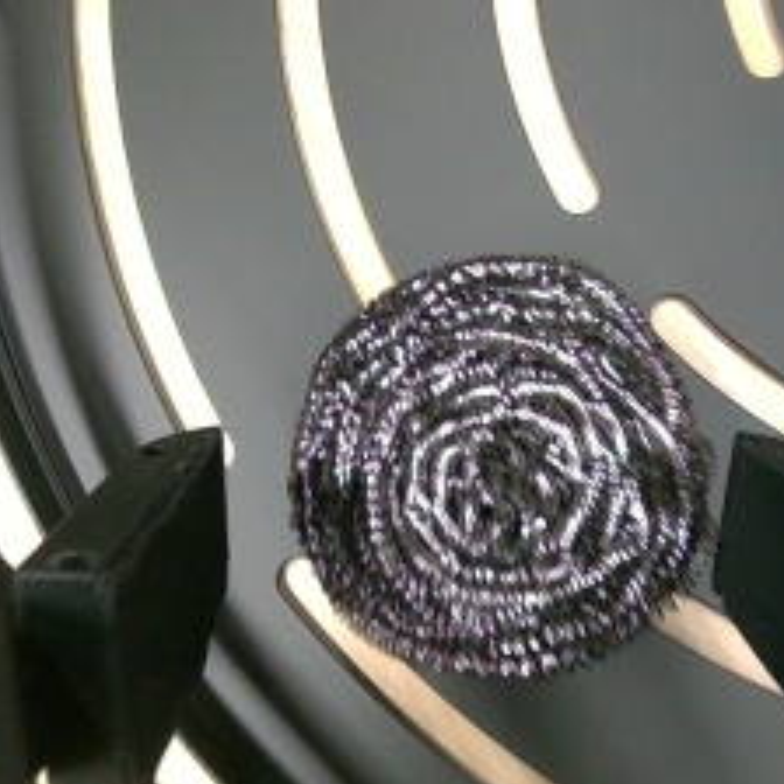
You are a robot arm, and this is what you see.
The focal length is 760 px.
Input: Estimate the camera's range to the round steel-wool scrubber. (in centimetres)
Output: 9.6
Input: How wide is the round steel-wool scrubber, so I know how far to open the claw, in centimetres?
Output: 5.4
